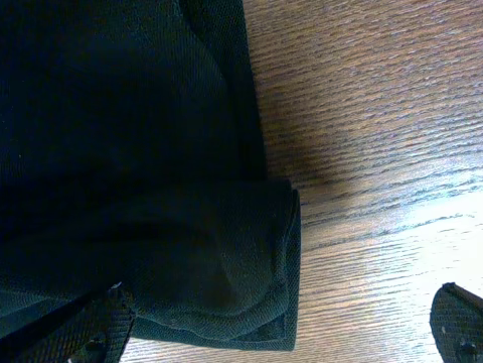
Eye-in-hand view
Right now, the fabric @ 119,192 is 79 millimeters from the gripper tips.
